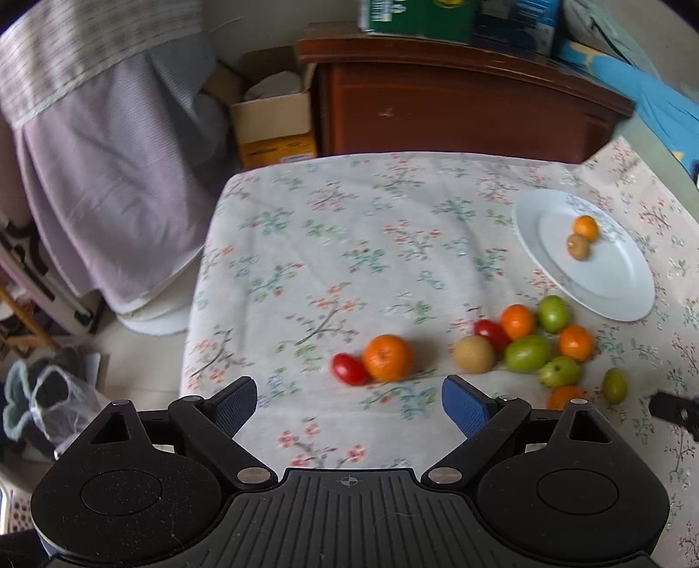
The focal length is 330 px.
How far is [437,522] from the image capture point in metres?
0.044

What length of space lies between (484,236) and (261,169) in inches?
10.83

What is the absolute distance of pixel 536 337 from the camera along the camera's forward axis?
0.212 meters

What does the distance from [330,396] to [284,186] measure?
0.842ft

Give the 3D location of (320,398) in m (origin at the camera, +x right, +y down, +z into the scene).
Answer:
(-0.021, 0.066, 0.216)

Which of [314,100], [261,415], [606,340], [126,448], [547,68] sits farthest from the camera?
[314,100]

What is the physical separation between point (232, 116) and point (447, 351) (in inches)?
18.17

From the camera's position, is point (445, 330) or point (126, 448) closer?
point (126, 448)

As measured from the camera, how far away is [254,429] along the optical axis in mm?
199

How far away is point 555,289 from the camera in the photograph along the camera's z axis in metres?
0.275

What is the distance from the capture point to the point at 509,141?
379 mm

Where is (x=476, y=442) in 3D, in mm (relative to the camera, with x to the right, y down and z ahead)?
(31, 34, 70)

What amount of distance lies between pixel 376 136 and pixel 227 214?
205 millimetres

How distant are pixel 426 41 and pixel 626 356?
37.6 centimetres

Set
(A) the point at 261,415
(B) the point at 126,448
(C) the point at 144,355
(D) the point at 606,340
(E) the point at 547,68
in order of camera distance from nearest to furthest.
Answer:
(B) the point at 126,448 → (A) the point at 261,415 → (D) the point at 606,340 → (E) the point at 547,68 → (C) the point at 144,355

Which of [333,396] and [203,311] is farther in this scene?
[203,311]

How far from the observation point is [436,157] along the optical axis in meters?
0.388

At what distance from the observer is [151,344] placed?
0.611 meters

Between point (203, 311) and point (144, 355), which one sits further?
point (144, 355)

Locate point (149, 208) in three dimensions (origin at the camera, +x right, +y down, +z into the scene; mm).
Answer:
(-318, -147, 429)

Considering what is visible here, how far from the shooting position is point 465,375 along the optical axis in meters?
0.225

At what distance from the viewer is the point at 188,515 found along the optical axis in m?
0.042

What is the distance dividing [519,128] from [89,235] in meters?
0.656
